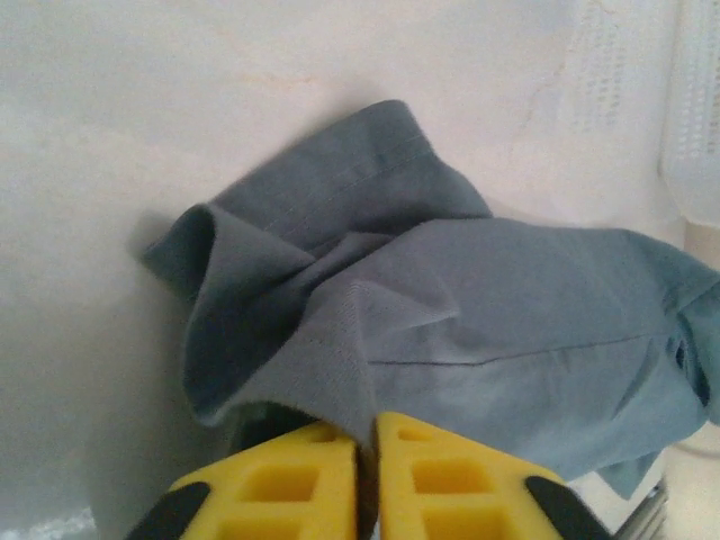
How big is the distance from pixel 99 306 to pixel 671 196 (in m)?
0.642

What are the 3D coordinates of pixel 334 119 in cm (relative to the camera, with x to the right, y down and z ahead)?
(-0.9, -5.1, 15.2)

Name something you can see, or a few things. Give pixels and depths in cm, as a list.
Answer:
- t-shirt (473, 326): 17.4 cm

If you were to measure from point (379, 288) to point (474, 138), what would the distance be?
0.394ft

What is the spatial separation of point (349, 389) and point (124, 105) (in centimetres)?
8.5

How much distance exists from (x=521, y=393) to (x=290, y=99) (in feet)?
0.496

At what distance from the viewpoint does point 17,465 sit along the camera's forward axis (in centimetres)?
9.4

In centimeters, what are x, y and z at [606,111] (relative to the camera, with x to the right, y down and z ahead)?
(20.3, -13.0, 36.1)

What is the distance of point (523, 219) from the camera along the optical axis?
0.857 ft

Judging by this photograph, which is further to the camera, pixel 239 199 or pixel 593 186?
pixel 593 186

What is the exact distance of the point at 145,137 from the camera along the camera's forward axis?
0.108 meters

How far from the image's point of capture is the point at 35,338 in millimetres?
95

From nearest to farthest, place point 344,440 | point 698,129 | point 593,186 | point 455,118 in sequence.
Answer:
1. point 344,440
2. point 455,118
3. point 593,186
4. point 698,129

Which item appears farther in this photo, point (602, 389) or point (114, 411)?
point (602, 389)

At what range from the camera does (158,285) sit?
113mm

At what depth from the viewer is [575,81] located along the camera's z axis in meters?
0.307

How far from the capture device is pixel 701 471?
0.662m

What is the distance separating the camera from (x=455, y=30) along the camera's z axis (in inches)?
7.86
